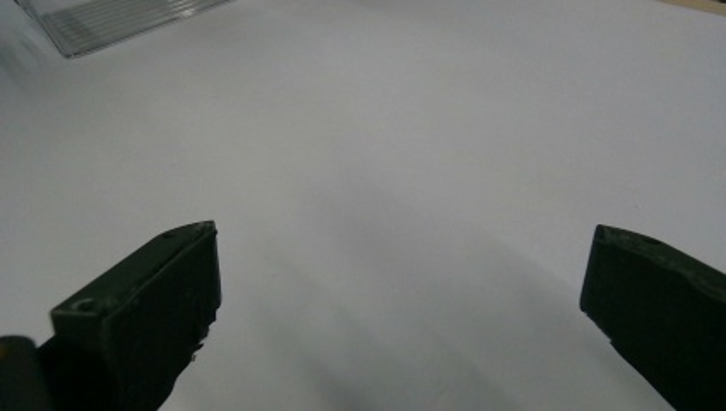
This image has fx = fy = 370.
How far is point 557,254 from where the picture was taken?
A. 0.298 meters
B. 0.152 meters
B
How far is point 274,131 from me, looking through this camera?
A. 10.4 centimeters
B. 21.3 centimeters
B
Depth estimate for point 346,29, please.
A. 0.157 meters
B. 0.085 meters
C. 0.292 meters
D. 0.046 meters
C
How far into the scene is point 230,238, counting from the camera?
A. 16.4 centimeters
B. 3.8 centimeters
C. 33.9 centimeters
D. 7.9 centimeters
A
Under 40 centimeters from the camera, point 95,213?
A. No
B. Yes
B
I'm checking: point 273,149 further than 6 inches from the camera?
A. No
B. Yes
B
